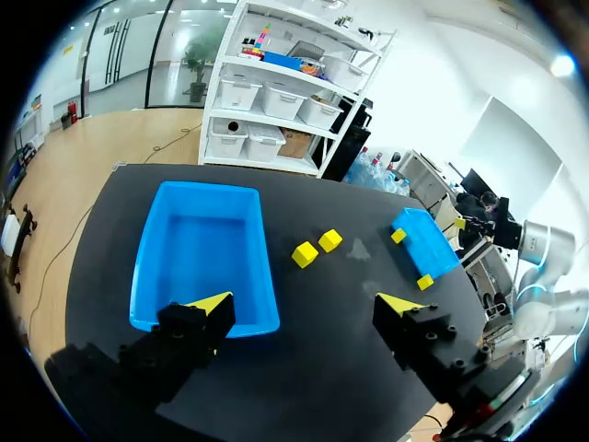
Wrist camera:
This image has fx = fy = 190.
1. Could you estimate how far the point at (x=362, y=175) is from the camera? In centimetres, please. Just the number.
194.6
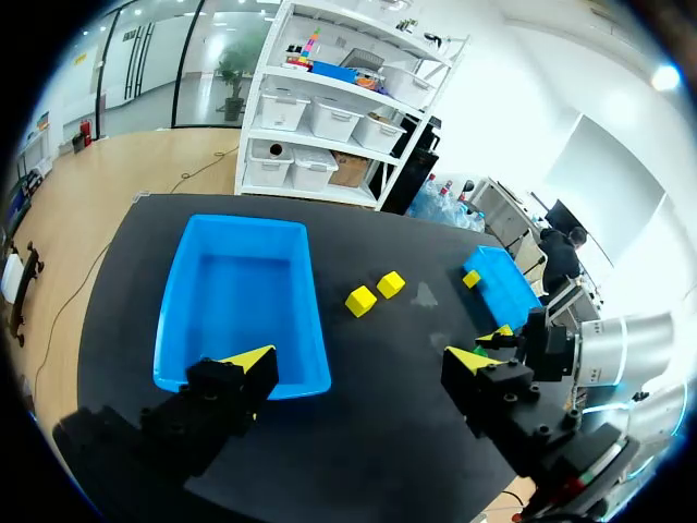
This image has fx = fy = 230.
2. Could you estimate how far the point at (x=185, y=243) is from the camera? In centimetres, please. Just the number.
21.8
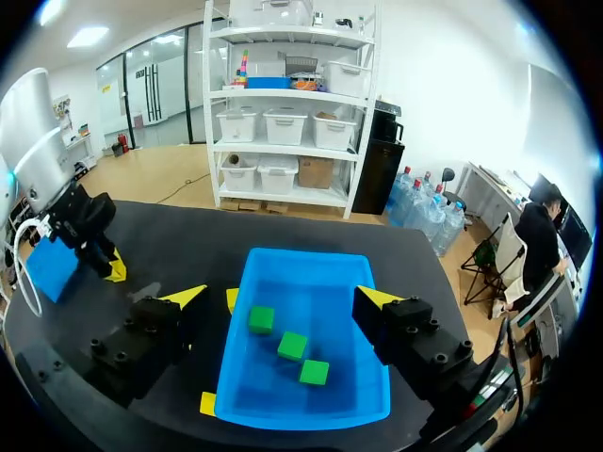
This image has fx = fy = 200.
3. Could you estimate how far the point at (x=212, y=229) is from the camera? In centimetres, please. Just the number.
40.5
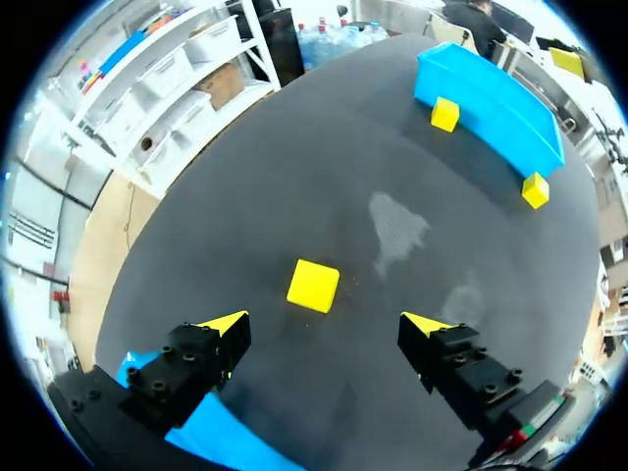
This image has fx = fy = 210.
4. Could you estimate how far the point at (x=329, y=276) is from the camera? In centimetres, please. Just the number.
14.2
